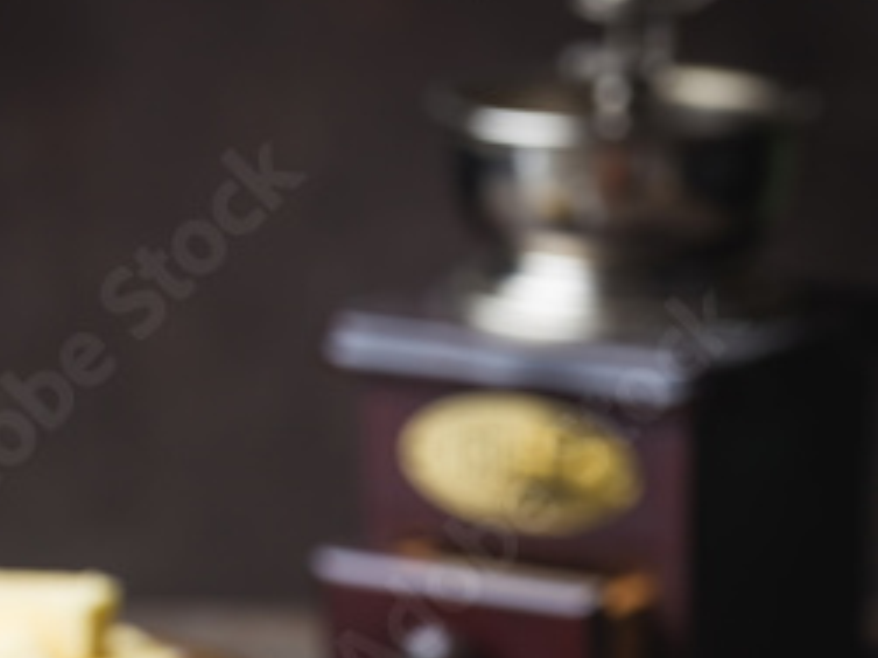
The camera is separated from the grinder drawer at (x=487, y=652) by 86cm.
From the cube of butter at (x=19, y=610) to the grinder brass label at (x=519, y=463) it is 13cm.
In this image, the surface at (x=201, y=82) is behind the cube of butter at (x=19, y=610) by roughly 25cm.
